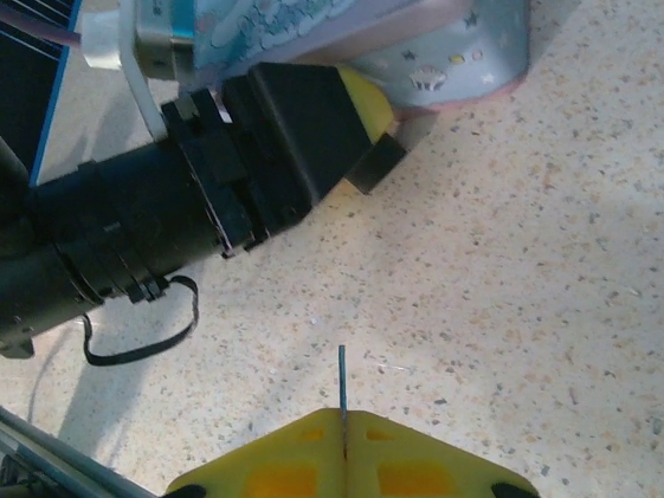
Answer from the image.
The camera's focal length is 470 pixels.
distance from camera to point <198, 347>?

0.321m

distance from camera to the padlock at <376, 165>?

0.233m

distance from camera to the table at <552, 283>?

0.183m

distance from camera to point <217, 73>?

0.227m

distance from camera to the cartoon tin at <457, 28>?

0.178m

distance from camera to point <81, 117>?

0.585m

